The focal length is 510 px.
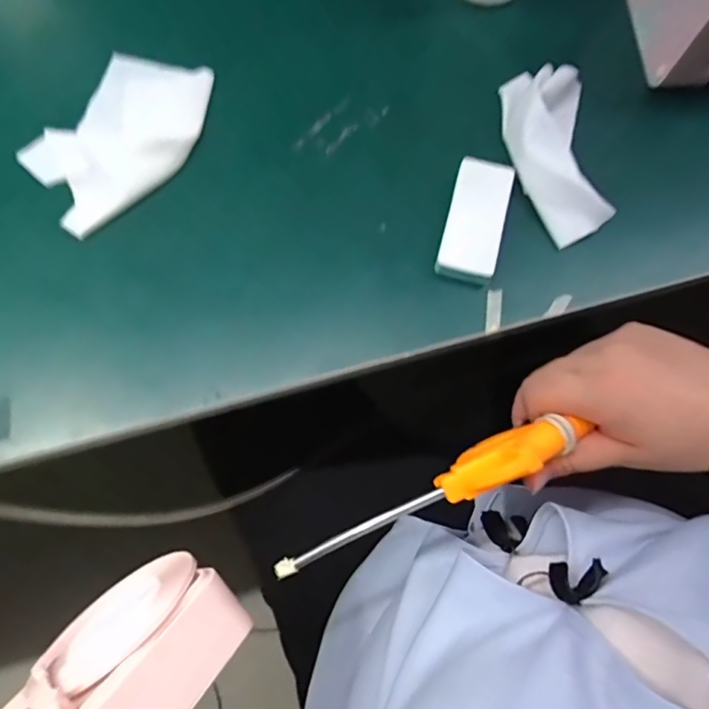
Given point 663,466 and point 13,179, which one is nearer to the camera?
point 663,466

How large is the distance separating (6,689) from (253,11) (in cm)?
123.8

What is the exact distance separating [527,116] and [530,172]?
0.132 ft

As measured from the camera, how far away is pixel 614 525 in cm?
31.1

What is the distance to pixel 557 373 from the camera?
0.921 feet

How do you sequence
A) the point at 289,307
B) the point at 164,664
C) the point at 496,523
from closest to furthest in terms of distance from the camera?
1. the point at 164,664
2. the point at 496,523
3. the point at 289,307

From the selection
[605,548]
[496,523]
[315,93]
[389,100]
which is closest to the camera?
[605,548]

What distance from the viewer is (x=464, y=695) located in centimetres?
24.5

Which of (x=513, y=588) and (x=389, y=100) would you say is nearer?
(x=513, y=588)

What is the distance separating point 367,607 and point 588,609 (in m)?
0.211

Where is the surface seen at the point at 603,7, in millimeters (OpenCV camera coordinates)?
(211, -294, 439)

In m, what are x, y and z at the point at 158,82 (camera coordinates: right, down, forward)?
(-0.154, -0.213, 0.410)

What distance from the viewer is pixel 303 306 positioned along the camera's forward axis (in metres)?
0.455

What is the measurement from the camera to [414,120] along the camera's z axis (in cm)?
56.9

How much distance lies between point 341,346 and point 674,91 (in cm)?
33.7

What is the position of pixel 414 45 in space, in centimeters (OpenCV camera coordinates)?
(5.7, -29.3, 49.3)

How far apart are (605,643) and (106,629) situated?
265 mm

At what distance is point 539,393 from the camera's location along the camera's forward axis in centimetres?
28.2

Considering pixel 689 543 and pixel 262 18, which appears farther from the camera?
pixel 262 18

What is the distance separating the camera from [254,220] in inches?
16.40

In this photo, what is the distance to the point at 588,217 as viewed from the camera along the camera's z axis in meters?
0.377

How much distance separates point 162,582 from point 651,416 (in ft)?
0.960

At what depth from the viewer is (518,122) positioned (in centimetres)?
37.5
